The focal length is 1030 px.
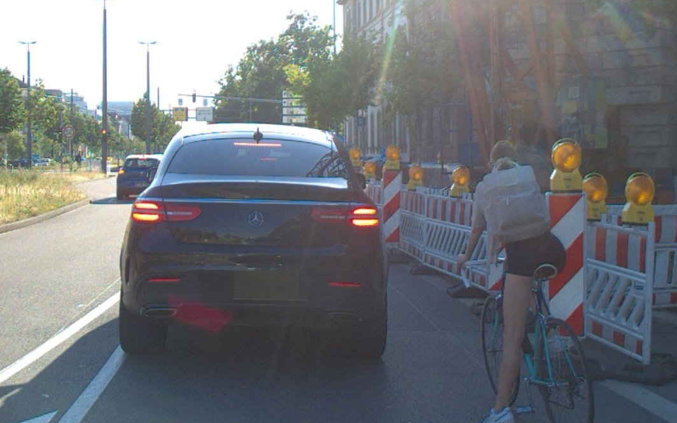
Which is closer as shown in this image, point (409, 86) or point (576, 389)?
point (576, 389)

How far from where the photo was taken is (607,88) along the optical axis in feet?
51.4

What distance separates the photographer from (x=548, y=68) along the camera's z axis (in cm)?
1759

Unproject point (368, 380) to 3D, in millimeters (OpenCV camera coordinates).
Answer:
(203, 1114, 7246)

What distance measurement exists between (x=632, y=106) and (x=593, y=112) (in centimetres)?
171

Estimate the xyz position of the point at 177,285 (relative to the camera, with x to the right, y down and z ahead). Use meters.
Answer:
(-1.10, 0.49, 6.98)

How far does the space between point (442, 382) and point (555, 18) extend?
943cm

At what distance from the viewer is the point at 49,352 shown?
25.9 ft

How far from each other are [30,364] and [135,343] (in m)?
0.78

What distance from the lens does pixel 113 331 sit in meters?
8.74

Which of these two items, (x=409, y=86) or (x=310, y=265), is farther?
(x=409, y=86)

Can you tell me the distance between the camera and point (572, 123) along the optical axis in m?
15.3

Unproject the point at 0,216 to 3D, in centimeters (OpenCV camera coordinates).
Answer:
(-712, 12, 2135)

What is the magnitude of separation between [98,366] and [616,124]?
11.6 metres

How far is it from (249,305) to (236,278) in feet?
0.66

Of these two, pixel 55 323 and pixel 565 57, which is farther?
pixel 565 57

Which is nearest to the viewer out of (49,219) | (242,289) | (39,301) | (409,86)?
(242,289)

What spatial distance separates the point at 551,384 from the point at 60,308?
557 cm

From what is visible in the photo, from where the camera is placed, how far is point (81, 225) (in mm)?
21403

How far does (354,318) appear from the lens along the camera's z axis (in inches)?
283

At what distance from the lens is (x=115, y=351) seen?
792cm

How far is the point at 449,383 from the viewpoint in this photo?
285 inches

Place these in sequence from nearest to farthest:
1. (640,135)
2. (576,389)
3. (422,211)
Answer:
(576,389) → (422,211) → (640,135)
